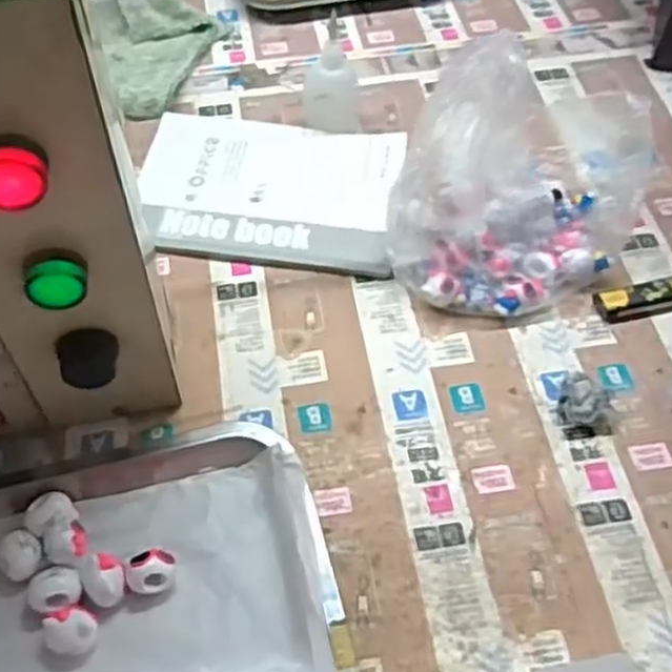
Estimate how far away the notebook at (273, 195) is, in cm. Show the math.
Edges: (137, 177), (387, 205)
Actual size ~ 19.1 cm
Size in the image = sqrt((387 - 137)**2 + (205 - 177)**2) = 252 px
Focal length ~ 800 px
Distance from the camera = focal length * actual size / size in the image = 800 * 19.1 / 252 = 60.6 cm
